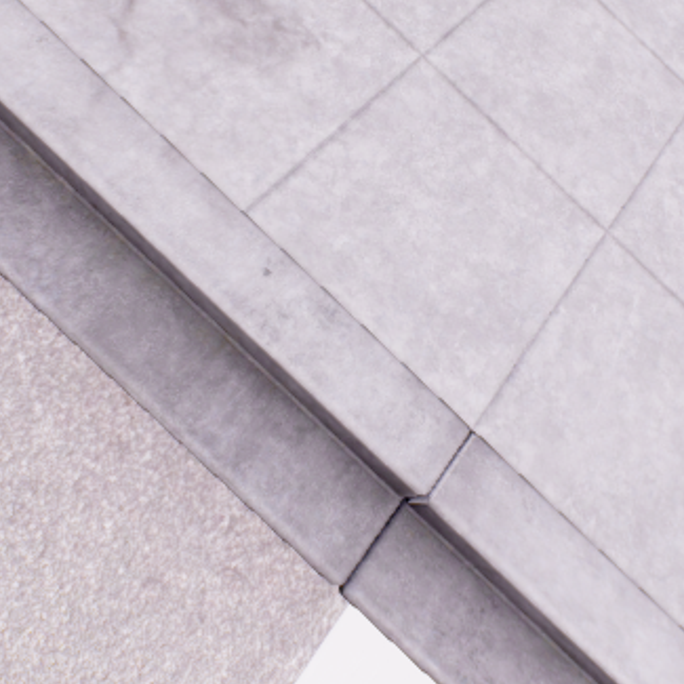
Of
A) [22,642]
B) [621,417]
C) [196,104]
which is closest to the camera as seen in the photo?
[22,642]

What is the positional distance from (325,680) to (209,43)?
99.4 inches

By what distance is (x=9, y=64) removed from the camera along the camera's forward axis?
2.48 m

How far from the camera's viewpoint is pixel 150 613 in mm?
2549

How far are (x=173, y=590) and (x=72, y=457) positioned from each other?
23.0 inches

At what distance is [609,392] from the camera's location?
2975 millimetres

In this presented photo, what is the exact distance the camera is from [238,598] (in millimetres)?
2637

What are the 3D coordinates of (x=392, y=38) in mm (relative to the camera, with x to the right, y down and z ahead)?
(245, -1468, 3050)

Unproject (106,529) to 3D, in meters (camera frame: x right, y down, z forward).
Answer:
(-0.81, 0.62, 2.56)

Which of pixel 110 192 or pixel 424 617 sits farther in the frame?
pixel 424 617

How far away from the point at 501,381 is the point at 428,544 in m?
0.70

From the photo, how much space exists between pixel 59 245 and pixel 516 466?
1975mm

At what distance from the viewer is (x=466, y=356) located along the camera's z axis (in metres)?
2.80

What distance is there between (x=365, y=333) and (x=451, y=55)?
1.52m

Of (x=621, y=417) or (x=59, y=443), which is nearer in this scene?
(x=59, y=443)

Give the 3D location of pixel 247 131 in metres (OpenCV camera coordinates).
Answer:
(-0.39, -0.88, 2.73)

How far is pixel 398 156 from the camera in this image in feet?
9.57

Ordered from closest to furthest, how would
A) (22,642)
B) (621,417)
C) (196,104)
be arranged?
(22,642), (196,104), (621,417)

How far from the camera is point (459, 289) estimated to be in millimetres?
2864

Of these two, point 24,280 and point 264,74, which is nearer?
point 24,280

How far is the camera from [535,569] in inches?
105

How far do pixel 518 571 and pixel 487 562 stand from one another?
0.12 m

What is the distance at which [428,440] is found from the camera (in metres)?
2.65
